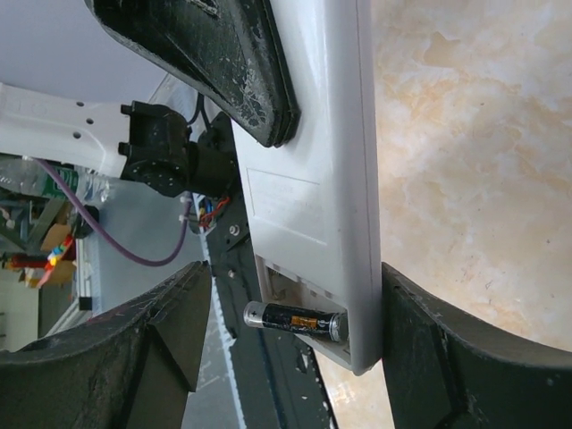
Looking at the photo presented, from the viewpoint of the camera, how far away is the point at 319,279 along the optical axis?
0.387 feet

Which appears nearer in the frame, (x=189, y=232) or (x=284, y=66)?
(x=284, y=66)

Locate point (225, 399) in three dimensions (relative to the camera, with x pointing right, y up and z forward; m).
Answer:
(-0.071, -0.218, 0.452)

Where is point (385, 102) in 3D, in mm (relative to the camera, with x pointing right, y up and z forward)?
(95, 107, 366)

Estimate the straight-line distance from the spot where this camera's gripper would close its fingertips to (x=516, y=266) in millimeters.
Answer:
197

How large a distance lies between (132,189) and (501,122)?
2.149ft

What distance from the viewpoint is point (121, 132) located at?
1.311 ft

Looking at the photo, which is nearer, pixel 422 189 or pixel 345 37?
pixel 345 37

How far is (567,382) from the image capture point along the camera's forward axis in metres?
0.043

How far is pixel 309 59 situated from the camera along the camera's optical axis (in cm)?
9.1

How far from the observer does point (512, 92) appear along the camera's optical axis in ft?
0.931

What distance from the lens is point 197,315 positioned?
129 mm

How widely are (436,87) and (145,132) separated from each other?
29.3 centimetres

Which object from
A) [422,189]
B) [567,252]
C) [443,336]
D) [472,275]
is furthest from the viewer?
[422,189]

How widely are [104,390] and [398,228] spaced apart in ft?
0.972

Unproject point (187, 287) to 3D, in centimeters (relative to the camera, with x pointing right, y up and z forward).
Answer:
(-3.0, -2.2, 11.7)

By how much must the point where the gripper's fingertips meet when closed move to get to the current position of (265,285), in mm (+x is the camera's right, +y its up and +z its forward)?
(-9, -6, 0)

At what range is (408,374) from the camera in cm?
10.0

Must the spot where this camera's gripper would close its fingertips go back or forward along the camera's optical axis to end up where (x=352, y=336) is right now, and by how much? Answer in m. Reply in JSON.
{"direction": "back", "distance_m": 0.032}

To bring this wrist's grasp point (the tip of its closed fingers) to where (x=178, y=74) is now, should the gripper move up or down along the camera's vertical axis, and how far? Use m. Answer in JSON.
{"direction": "up", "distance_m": 0.064}

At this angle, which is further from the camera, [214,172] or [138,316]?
[214,172]

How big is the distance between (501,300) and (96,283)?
2.510 feet

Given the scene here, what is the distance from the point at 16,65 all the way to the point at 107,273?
39.2 cm

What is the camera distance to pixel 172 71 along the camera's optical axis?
119mm

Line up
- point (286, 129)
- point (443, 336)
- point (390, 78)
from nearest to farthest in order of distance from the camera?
point (443, 336) → point (286, 129) → point (390, 78)

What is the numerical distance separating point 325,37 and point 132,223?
70.7 centimetres

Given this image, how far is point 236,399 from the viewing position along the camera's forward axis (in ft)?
1.431
